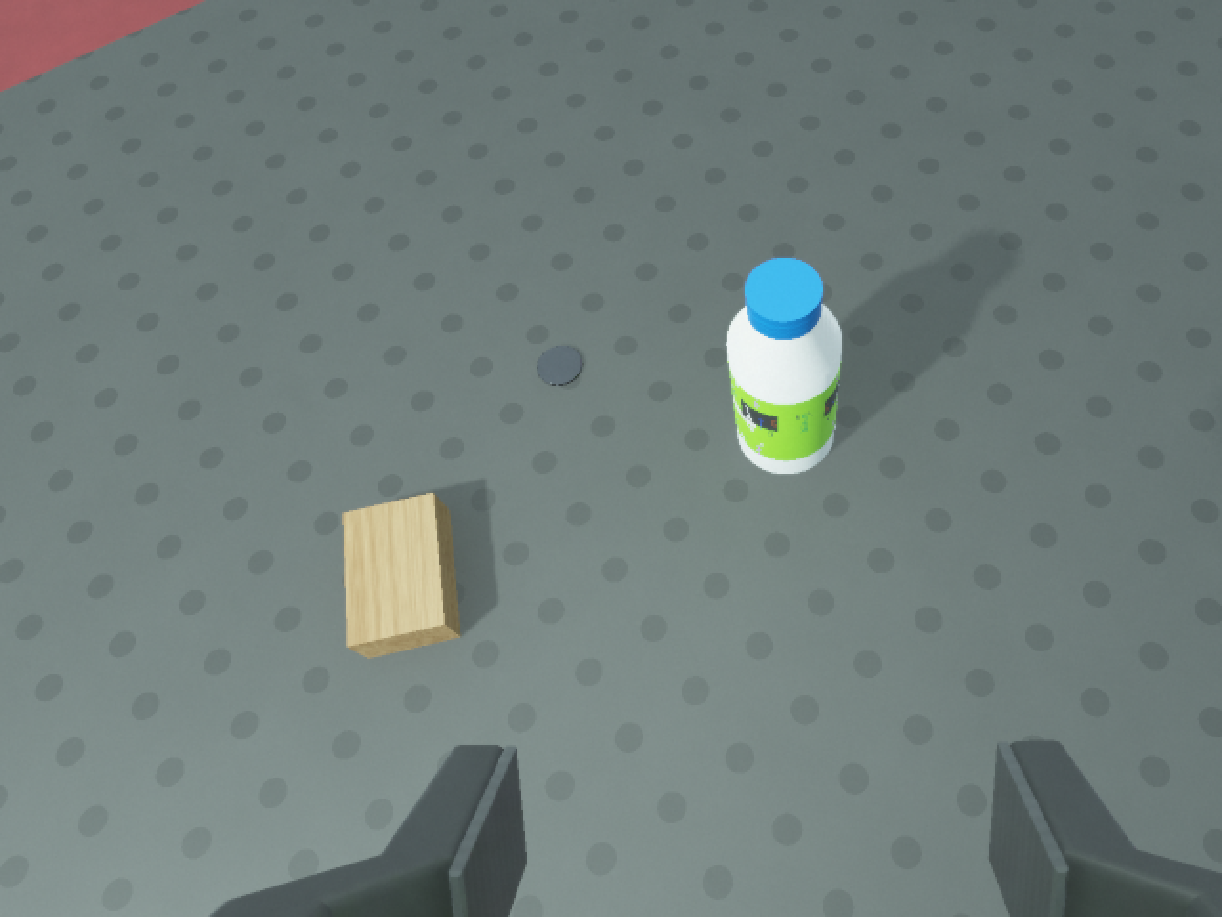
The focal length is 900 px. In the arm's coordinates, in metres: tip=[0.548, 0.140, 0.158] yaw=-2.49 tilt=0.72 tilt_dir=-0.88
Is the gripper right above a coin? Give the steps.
Coin: pixel (560, 365)
Where the gripper would land if it went straight down: (779, 859)
Error right in the picture: about -0.109 m
Error up in the picture: about 0.238 m
Picture right, in the arm's axes = (cos(yaw), sin(yaw)) = (cos(-2.49), sin(-2.49)) = (-0.795, -0.606)
Picture up, in the arm's axes = (-sin(yaw), cos(yaw)) = (0.606, -0.795)
Move = error right * picture right + error up * picture up = -0.109 * (-0.795, -0.606) + 0.238 * (0.606, -0.795) = (0.231, -0.123) m
Goal = tip + move = (0.548, 0.140) + (0.231, -0.123) = (0.779, 0.017) m
Length of the move = sqrt(0.231^2 + (-0.123)^2) = 0.262 m
Lined up (within 0.02 m)? 0.262 >= 0.02, so no
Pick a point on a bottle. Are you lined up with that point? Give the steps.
Bottle: pixel (785, 367)
Where the gripper would land if it went straight down: (779, 859)
Error right in the picture: about 0.008 m
Error up in the picture: about 0.177 m
Picture right, in the arm's axes = (cos(yaw), sin(yaw)) = (cos(-2.49), sin(-2.49)) = (-0.795, -0.606)
Picture up, in the arm's axes = (-sin(yaw), cos(yaw)) = (0.606, -0.795)
Move = error right * picture right + error up * picture up = 0.008 * (-0.795, -0.606) + 0.177 * (0.606, -0.795) = (0.101, -0.146) m
Goal = tip + move = (0.548, 0.140) + (0.101, -0.146) = (0.649, -0.006) m
Length of the move = sqrt(0.101^2 + (-0.146)^2) = 0.178 m
Lined up (within 0.02 m)? 0.178 >= 0.02, so no
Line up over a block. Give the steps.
Block: pixel (400, 575)
Where the gripper would land if it went straight down: (779, 859)
Error right in the picture: about -0.167 m
Error up in the picture: about 0.117 m
Picture right, in the arm's axes = (cos(yaw), sin(yaw)) = (cos(-2.49), sin(-2.49)) = (-0.795, -0.606)
Picture up, in the arm's axes = (-sin(yaw), cos(yaw)) = (0.606, -0.795)
Move = error right * picture right + error up * picture up = -0.167 * (-0.795, -0.606) + 0.117 * (0.606, -0.795) = (0.204, 0.008) m
Goal = tip + move = (0.548, 0.140) + (0.204, 0.008) = (0.752, 0.148) m
Length of the move = sqrt(0.204^2 + 0.008^2) = 0.204 m
Lined up already (within 0.02 m)? 0.204 >= 0.02, so no
